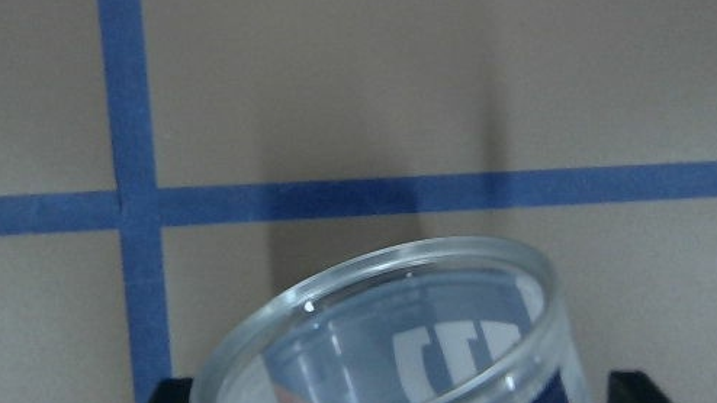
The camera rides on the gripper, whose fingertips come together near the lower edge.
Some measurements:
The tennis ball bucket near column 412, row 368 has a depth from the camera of 6 in.
